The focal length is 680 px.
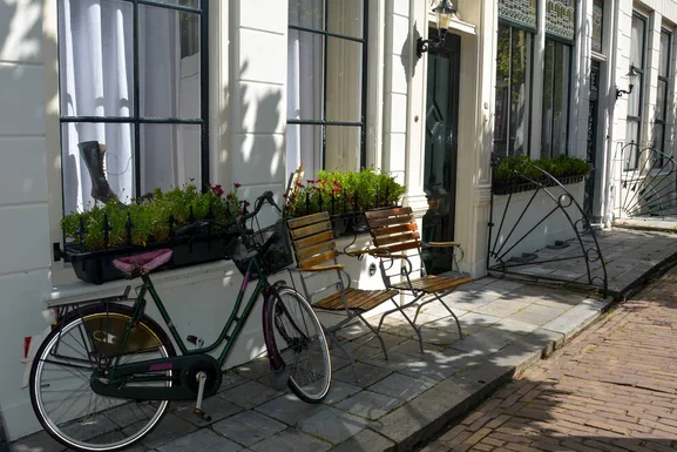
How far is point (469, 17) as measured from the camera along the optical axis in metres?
7.33

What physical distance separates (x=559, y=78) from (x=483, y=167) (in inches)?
116

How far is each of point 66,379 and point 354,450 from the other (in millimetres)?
1600

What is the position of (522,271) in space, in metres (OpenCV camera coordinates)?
(2.07, 0.51, 7.68)

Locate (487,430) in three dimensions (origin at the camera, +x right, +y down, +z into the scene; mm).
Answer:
(885, 1213, 4069)

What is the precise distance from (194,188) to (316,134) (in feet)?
5.32

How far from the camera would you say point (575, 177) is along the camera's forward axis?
9548 millimetres

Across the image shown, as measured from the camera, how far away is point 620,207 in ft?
40.6

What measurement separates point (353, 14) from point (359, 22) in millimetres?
86

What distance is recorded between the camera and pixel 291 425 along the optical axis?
3.85 metres

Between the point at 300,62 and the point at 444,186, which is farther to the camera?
the point at 444,186

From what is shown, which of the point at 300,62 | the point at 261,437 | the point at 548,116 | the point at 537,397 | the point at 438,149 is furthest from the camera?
the point at 548,116

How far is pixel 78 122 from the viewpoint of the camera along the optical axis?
13.1 ft

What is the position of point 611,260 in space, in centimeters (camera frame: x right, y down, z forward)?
(340, 42, 852)

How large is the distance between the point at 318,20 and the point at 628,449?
12.8ft

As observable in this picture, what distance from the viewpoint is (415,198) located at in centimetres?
645

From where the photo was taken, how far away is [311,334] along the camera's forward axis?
445 cm

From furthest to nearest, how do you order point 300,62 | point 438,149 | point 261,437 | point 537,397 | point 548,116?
1. point 548,116
2. point 438,149
3. point 300,62
4. point 537,397
5. point 261,437

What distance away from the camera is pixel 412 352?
5.09 m

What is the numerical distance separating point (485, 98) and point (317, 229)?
3452mm

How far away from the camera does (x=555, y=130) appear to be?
975 centimetres

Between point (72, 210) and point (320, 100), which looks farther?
point (320, 100)

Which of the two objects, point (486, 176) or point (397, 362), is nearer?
point (397, 362)
